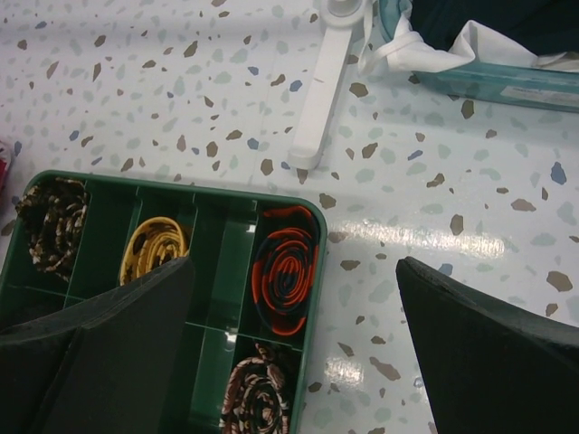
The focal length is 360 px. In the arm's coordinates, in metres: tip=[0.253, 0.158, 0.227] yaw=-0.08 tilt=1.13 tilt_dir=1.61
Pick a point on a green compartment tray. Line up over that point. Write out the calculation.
Green compartment tray: at (312, 272)
Going straight down, the gripper lands at: (346, 289)
Error right in the picture ≈ -0.021 m
Error up in the picture ≈ 0.011 m
Picture right, in the arm's axes = (cos(yaw), sin(yaw)) = (cos(-0.08), sin(-0.08)) = (0.997, -0.080)
Picture up, in the arm's axes = (-sin(yaw), cos(yaw)) = (0.080, 0.997)
Move = error right × picture right + error up × picture up = -0.021 × (0.997, -0.080) + 0.011 × (0.080, 0.997) = (-0.020, 0.013) m
Target = tip + move = (0.253, 0.158) + (-0.020, 0.013) = (0.233, 0.171) m
Length of the move = √((-0.020)² + 0.013²) = 0.024 m
Lined up already (within 0.02 m)? 0.024 ≥ 0.02, so no
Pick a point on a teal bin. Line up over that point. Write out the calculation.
Teal bin: at (507, 84)
Going straight down, the gripper lands at: (346, 289)
Error right in the picture ≈ 0.141 m
Error up in the picture ≈ 0.156 m
Picture right, in the arm's axes = (cos(yaw), sin(yaw)) = (cos(-0.08), sin(-0.08)) = (0.997, -0.080)
Picture up, in the arm's axes = (-sin(yaw), cos(yaw)) = (0.080, 0.997)
Move = error right × picture right + error up × picture up = 0.141 × (0.997, -0.080) + 0.156 × (0.080, 0.997) = (0.153, 0.144) m
Target = tip + move = (0.253, 0.158) + (0.153, 0.144) = (0.406, 0.302) m
Length of the move = √(0.153² + 0.144²) = 0.210 m
Lined up already (within 0.02 m)? 0.210 ≥ 0.02, so no
